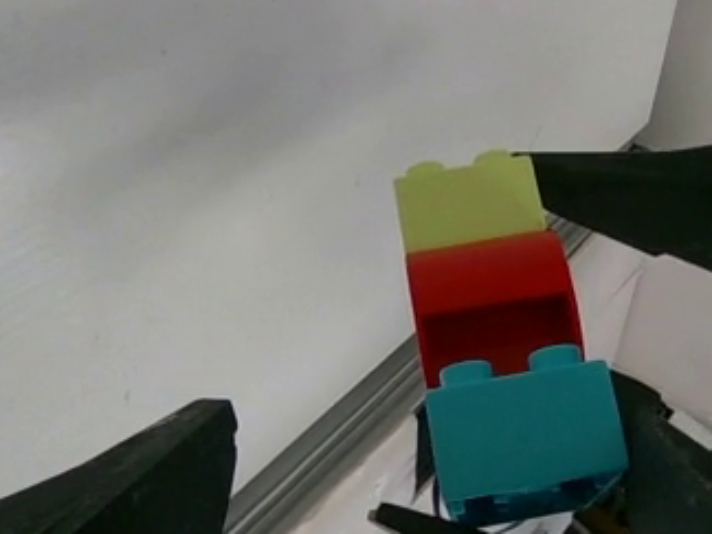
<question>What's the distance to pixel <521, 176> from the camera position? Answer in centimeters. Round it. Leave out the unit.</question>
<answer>19</answer>
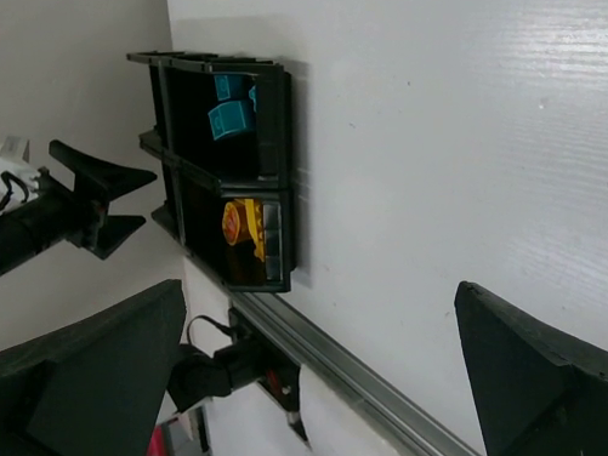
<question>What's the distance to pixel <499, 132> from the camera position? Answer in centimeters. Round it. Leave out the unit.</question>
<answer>29</answer>
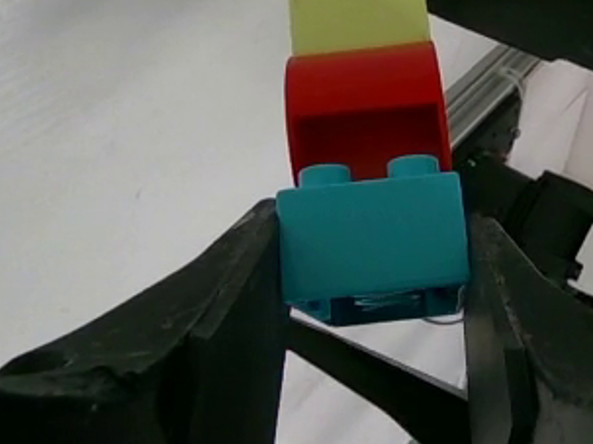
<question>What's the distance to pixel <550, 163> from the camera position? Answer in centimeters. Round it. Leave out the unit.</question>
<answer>88</answer>
